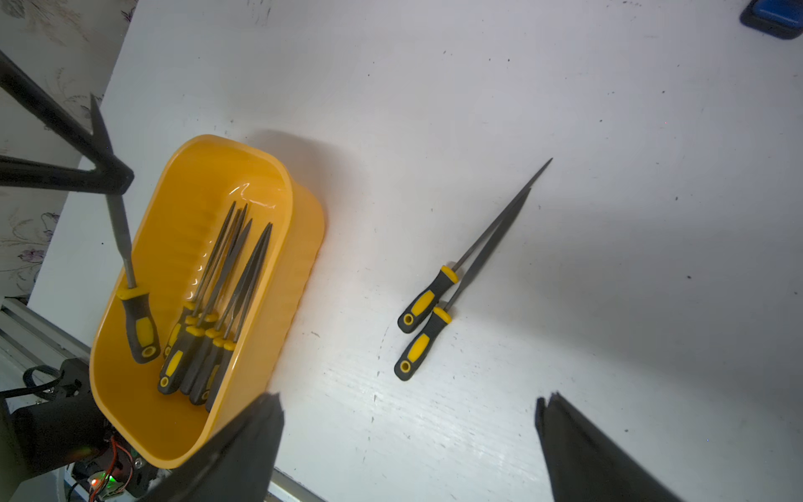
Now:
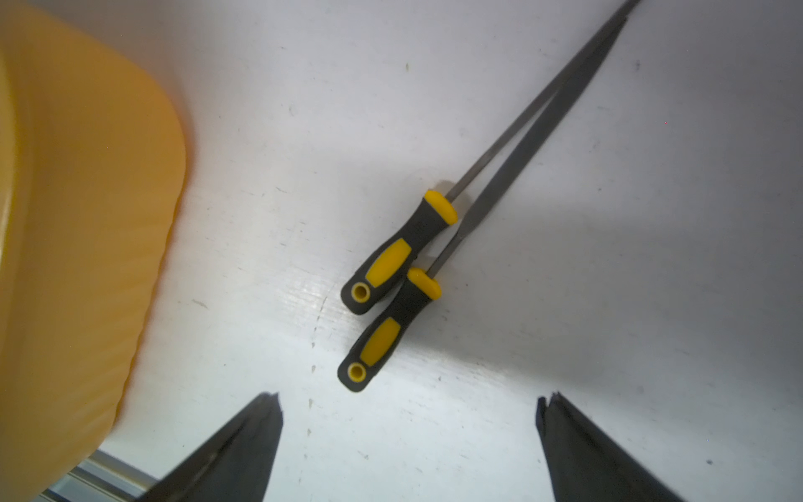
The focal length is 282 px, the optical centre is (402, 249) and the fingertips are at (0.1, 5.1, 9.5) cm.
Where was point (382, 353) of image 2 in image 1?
[420, 354]
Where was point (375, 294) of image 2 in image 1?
[416, 320]
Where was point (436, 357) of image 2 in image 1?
[451, 363]
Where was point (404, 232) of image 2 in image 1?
[431, 287]
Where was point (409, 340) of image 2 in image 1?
[435, 351]
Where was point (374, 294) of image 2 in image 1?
[415, 320]
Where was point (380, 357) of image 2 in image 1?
[419, 357]
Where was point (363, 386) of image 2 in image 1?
[409, 376]
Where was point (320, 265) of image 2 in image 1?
[385, 308]
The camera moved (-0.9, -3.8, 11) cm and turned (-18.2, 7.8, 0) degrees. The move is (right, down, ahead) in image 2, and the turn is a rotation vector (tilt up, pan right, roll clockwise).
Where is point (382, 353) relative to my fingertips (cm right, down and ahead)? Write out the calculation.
Match in image 1: (420, 354)
Lens distortion: small
Corrected for the turn = (420, 354) rotated by (18.2, -7.8, 0) degrees = (381, 260)
Parallax in y = 260 - 353 = -93 px
Pixels from centre = 260 - 249 = 11 px
Depth = (focal length · move down - pixels from centre · move ahead) / parallax = (282 · (-3.8) - 11 · 11) / (-93) = (-1071.6 - 121) / (-93) = -1192.6 / (-93) = 12.8 cm
Right of the camera ≈ -0.9 cm
Down from the camera ≈ 4.4 cm
From the fingertips = (right, down, depth) - fingertips = (-0.9, 4.4, 12.8) - (0.1, 5.1, 9.5) = (-1.0, -0.7, 3.3) cm
Between the fingers? no
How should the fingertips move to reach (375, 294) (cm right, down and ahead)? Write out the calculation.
Match in image 1: (416, 320)
Lens distortion: small, but non-square pixels can throw off triangulation
Depth by eye ≈ 12.0 cm
Right of the camera = (x - centre x) · depth / focal length = (375 - 402) · 12.0 / 282 = -1.1 cm
Down from the camera = (y - centre y) · depth / focal length = (294 - 249) · 12.0 / 282 = 1.9 cm
From the fingertips = (right, down, depth) - fingertips = (-1.1, 1.9, 12.0) - (0.1, 5.1, 9.5) = (-1.2, -3.2, 2.5) cm
Between the fingers? no
